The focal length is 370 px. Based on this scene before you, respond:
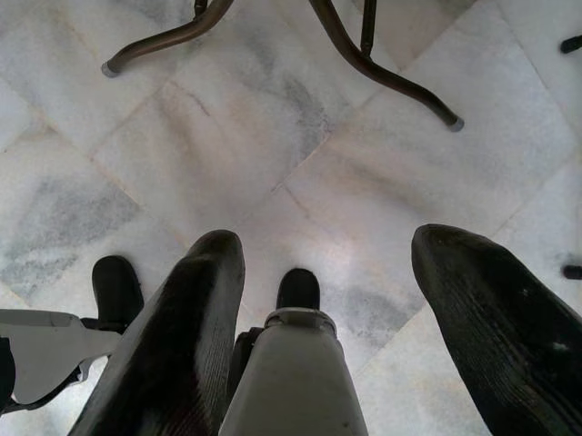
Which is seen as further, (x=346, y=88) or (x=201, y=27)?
(x=346, y=88)

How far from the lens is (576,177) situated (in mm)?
667

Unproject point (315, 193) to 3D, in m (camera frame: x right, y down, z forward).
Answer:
(0.040, -0.038, 0.647)

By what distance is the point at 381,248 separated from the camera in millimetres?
641

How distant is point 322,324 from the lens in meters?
0.301

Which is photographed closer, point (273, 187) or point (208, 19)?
point (208, 19)

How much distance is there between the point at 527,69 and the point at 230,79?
55.4 centimetres

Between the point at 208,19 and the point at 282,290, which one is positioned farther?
the point at 282,290

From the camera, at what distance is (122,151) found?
646mm

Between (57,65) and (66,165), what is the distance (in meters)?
0.186

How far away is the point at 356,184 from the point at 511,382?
60.0 centimetres

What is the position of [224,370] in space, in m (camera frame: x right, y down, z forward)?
(-0.014, 0.033, 0.077)

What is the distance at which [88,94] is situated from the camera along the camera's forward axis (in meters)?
0.654

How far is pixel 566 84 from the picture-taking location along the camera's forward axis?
0.683 meters

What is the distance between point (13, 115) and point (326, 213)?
0.585 m

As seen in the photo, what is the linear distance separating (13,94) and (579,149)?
1.035 m

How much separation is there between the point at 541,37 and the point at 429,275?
2.686 feet

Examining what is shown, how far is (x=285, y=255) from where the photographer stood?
63.6cm

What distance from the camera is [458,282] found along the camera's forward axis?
0.075 metres

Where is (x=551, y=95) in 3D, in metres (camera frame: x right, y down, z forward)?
(0.483, -0.225, 0.680)

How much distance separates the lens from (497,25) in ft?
2.253
